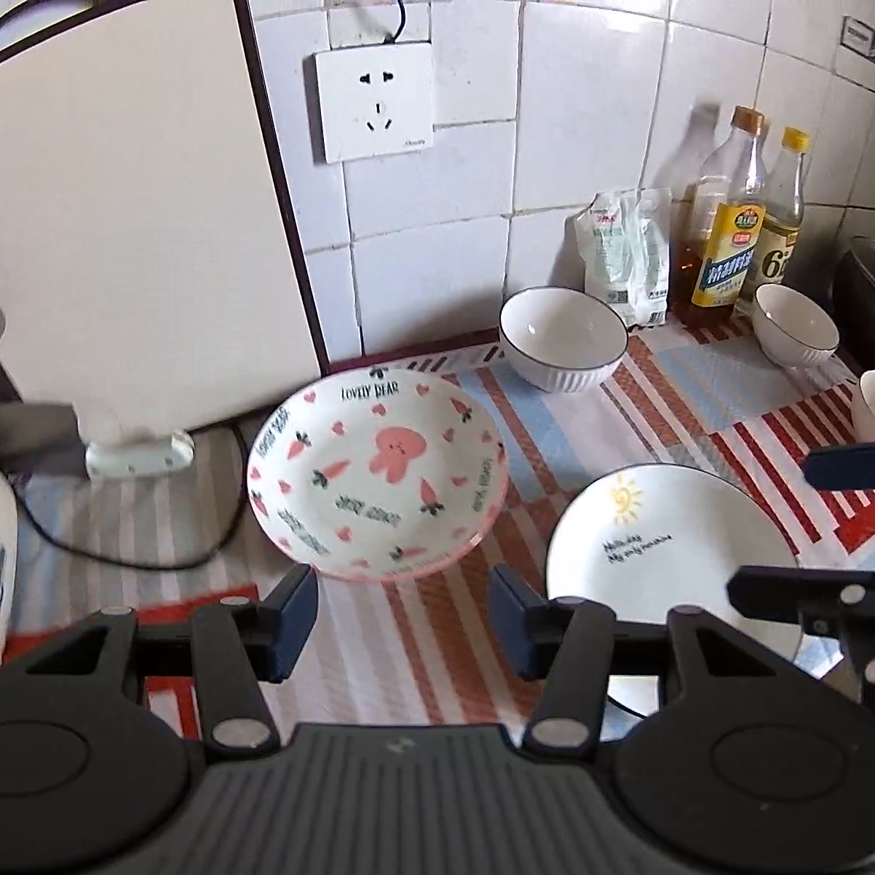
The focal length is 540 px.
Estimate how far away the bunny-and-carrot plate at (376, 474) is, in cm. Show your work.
Real span ≈ 20.0 cm
Edge pixels: (246, 474), (507, 474)
Span in the image = 507 - 246 = 261 px
Depth = focal length · real span / span in the image = 540 · 20.0 / 261 = 41.4 cm
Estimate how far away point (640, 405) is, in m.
0.477
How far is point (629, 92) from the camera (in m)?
0.380
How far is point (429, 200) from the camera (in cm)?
42.8
